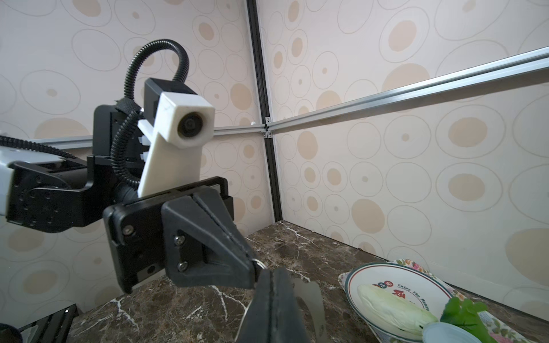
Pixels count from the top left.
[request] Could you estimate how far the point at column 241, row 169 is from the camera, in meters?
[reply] Its depth is about 0.850 m.
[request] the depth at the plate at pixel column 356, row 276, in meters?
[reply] Approximately 0.467 m.
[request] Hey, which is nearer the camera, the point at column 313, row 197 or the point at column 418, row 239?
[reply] It's the point at column 418, row 239.
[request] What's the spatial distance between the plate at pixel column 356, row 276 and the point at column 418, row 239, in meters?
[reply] approx 0.200 m
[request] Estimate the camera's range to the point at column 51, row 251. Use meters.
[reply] 0.505 m or so.
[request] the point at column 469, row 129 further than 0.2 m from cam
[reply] yes
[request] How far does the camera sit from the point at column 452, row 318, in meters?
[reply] Depth: 0.295 m.
